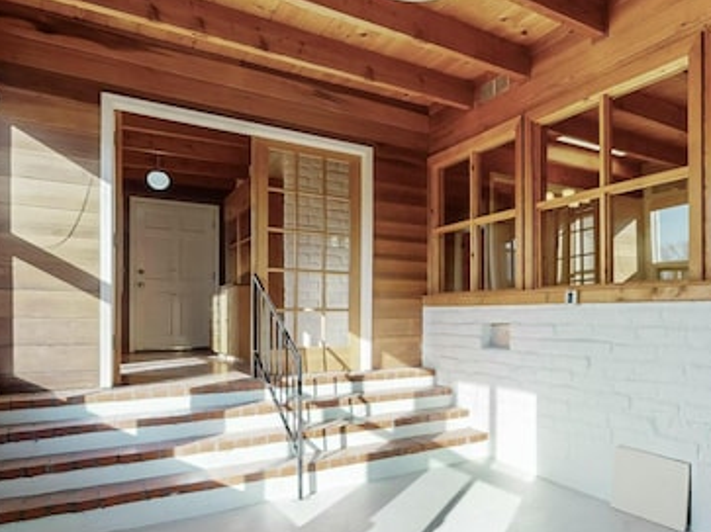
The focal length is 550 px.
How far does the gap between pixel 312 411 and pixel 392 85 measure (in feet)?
8.64

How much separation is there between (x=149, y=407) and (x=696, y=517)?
3456 millimetres

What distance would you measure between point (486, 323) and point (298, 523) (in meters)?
2.19

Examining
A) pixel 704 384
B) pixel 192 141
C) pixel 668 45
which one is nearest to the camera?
pixel 704 384

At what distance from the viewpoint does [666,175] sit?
303 cm

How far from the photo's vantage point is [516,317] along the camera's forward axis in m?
4.06

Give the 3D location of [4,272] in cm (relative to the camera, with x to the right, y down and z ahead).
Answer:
(-218, 8, 403)

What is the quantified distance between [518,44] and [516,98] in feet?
1.31

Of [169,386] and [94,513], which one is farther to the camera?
[169,386]

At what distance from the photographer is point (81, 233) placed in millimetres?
4190

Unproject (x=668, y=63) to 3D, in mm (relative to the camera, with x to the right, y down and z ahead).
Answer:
(1876, -1211, 3090)

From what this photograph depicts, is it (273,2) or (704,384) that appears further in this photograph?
(273,2)

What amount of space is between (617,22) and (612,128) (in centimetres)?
64

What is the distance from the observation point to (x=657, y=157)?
3.23 metres

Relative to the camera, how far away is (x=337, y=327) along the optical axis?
201 inches

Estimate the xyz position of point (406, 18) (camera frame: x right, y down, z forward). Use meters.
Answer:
(0.37, -1.60, 3.72)

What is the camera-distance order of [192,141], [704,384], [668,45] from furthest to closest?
[192,141]
[668,45]
[704,384]

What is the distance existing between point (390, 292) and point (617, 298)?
93.4 inches

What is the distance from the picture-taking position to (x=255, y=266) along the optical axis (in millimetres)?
4864

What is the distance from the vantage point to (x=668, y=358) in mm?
2823

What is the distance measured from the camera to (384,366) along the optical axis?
509 cm

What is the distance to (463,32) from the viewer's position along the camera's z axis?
3921 millimetres

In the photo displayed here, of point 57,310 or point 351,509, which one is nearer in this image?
point 351,509
